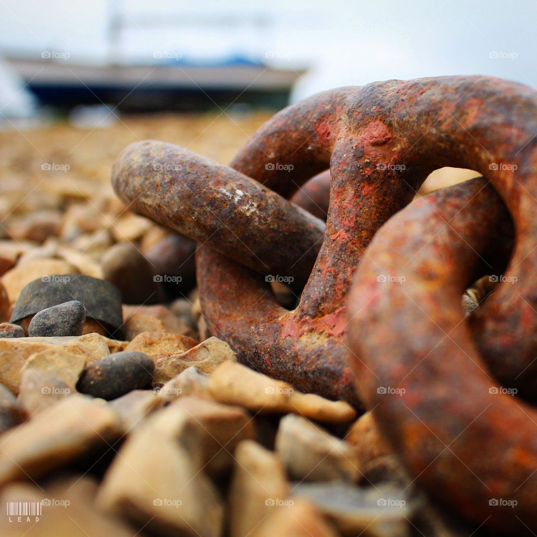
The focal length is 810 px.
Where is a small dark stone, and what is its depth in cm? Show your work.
Position in the image: (117, 375)
Edges: (76, 386), (154, 364)
Apparent size = sqrt((154 - 76)^2 + (386 - 364)^2) = 81 px
Physical size: about 3.0 cm
Depth = focal length * physical size / apparent size = 810 * 3.0 / 81 = 30.0 cm
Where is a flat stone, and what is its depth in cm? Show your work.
Position in the image: (272, 395)
Edges: (196, 365), (354, 417)
Apparent size = sqrt((354 - 196)^2 + (417 - 365)^2) = 166 px
Physical size: about 5.7 cm
Depth = focal length * physical size / apparent size = 810 * 5.7 / 166 = 27.8 cm
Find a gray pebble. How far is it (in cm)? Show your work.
Position in the image: (59, 320)
Edges: (28, 329), (85, 313)
Apparent size = sqrt((85 - 28)^2 + (329 - 313)^2) = 59 px
Physical size: about 2.5 cm
Depth = focal length * physical size / apparent size = 810 * 2.5 / 59 = 34.3 cm
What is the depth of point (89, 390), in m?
0.30
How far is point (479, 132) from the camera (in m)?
0.28
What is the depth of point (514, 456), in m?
0.24
